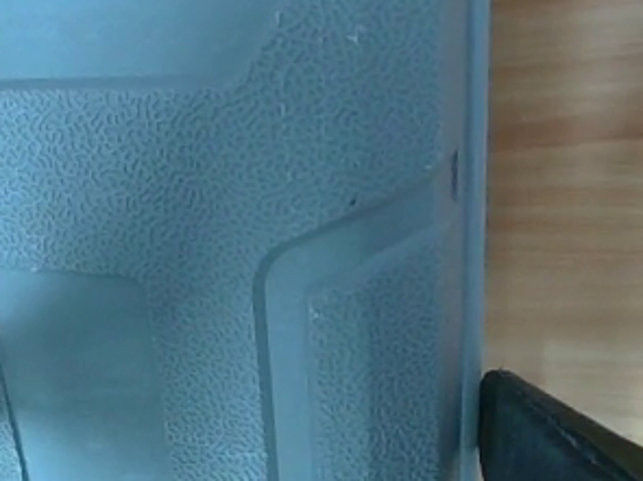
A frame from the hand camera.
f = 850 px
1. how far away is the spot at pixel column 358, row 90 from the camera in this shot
0.107 m
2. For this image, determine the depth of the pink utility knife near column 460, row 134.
I'd need a view that shows the pink utility knife, and this one doesn't.
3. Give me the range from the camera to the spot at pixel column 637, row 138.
0.149 m
